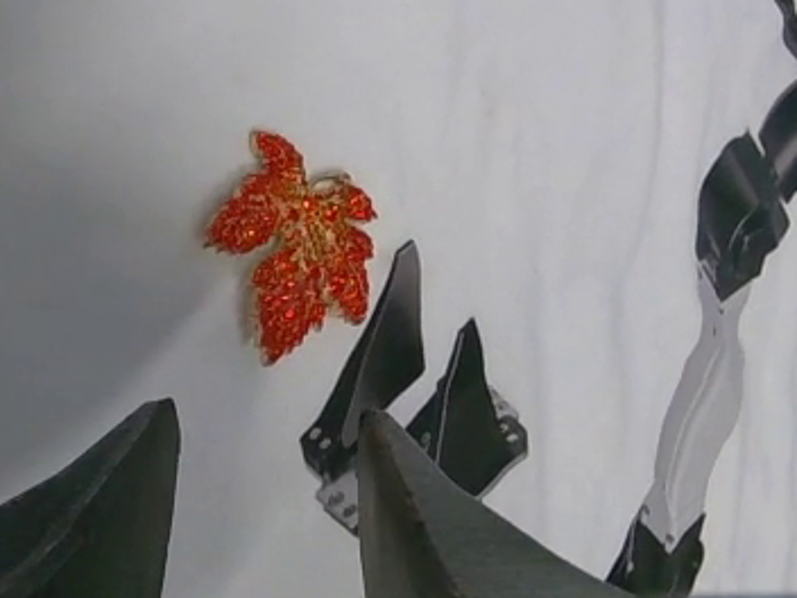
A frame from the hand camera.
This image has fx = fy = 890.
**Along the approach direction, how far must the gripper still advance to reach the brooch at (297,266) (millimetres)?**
Approx. 51 millimetres

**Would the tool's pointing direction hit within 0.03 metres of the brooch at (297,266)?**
Yep

